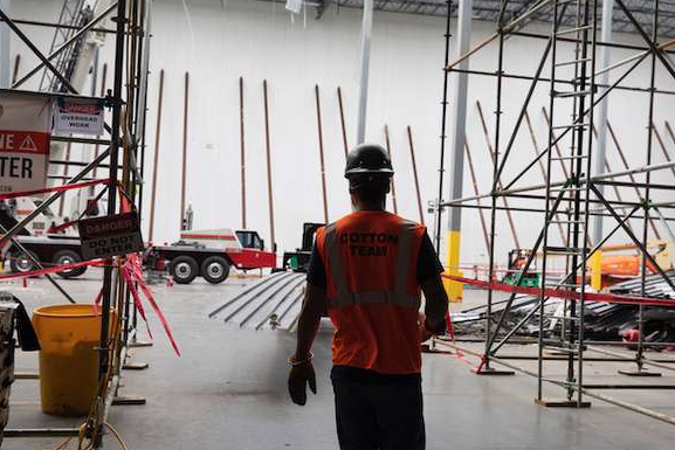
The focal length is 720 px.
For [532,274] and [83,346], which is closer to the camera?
[83,346]

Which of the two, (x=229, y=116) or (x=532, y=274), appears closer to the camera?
(x=532, y=274)

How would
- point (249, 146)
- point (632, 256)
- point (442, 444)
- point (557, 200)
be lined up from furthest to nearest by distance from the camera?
point (249, 146), point (632, 256), point (557, 200), point (442, 444)

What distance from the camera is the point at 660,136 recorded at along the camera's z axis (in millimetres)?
29982

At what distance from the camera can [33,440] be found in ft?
17.1

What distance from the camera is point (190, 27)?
28598mm

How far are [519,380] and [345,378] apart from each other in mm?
6066

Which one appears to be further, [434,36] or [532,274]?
[434,36]

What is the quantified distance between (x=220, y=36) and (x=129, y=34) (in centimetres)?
2384

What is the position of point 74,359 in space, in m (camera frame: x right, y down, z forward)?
(-2.12, 1.09, 5.86)

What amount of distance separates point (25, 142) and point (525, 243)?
2567 cm

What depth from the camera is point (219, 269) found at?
21.5 m

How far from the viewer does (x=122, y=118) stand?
544cm

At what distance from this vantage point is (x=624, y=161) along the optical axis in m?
29.1

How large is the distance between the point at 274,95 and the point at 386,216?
86.7ft

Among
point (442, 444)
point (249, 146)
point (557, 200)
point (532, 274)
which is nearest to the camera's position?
point (442, 444)

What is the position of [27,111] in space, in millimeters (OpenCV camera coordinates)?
(-2096, -766, 4984)

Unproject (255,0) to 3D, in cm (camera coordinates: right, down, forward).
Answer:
(-327, -899, 2940)

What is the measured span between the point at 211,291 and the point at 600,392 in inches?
501

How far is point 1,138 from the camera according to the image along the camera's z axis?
496 centimetres

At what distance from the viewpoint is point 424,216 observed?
2884cm

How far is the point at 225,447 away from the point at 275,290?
750 cm

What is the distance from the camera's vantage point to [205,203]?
27170 millimetres
